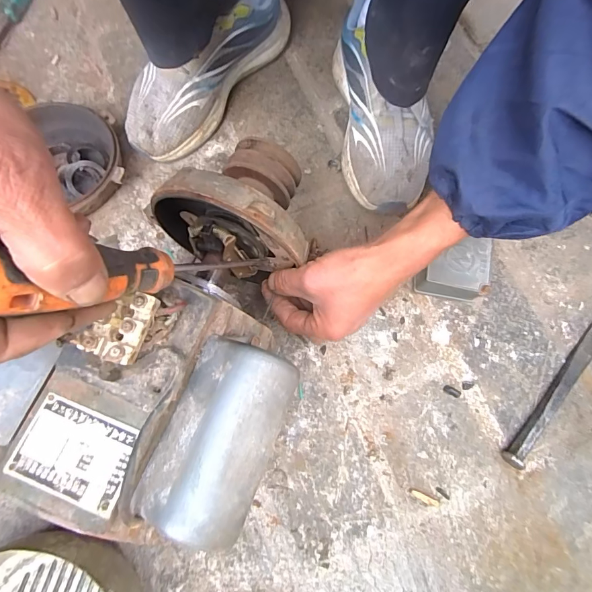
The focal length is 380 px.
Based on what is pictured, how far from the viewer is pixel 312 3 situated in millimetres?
573

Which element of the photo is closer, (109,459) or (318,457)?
(109,459)

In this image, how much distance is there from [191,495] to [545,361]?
405mm

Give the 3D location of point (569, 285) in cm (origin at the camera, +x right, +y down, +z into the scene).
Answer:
(32.8, -1.2, 45.2)

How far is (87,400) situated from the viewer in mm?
239

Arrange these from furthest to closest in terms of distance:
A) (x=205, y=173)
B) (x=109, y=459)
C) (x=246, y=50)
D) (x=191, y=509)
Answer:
(x=246, y=50) → (x=205, y=173) → (x=109, y=459) → (x=191, y=509)

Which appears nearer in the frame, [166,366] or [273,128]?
[166,366]

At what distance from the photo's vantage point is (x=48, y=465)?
226 millimetres

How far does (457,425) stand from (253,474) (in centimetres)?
27.0

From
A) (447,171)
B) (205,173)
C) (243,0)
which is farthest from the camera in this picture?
(243,0)

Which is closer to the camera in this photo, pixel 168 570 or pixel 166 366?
pixel 166 366

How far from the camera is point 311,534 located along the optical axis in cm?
36.7

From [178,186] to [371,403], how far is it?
0.286 metres

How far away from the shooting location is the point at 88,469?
22.6cm

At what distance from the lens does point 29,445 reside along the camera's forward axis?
23.0 cm

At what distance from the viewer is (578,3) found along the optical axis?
21.7 cm

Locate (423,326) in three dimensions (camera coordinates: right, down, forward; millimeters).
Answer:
(146, 35, 431)

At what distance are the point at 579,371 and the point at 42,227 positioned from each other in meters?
0.504

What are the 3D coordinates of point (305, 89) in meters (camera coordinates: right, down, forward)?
(0.013, -0.282, 0.530)

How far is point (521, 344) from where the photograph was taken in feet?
1.406

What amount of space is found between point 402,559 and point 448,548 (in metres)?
0.048

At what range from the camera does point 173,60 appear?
1.215 feet

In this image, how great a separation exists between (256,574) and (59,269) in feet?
1.145
